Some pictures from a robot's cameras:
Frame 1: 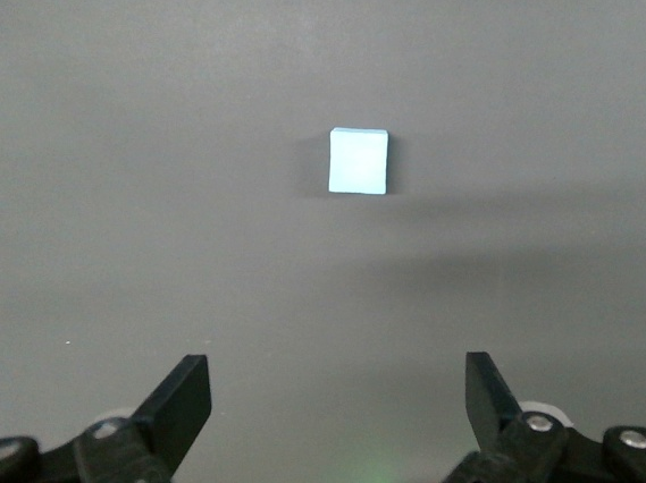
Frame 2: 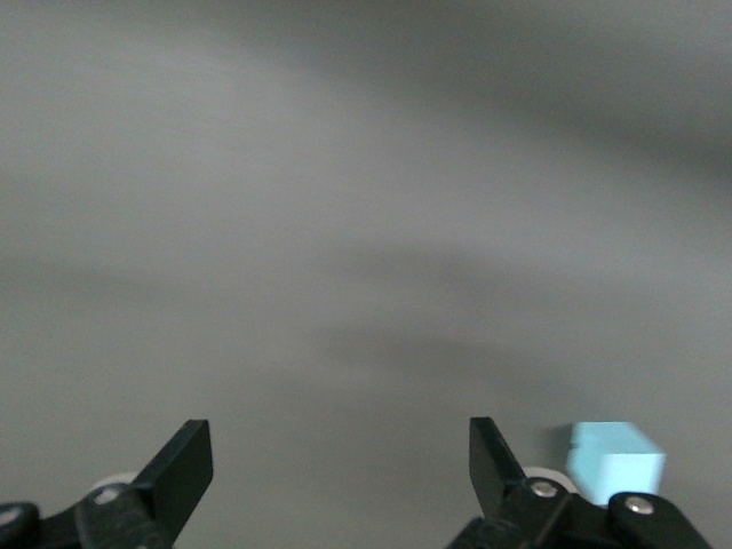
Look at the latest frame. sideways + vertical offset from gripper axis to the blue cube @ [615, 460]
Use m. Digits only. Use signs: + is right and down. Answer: +0.260, +0.146
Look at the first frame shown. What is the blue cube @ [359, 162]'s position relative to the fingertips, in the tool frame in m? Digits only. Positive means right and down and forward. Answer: +0.002, -0.091, +0.293
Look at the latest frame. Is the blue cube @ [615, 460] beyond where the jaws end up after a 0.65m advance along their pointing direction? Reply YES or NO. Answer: NO
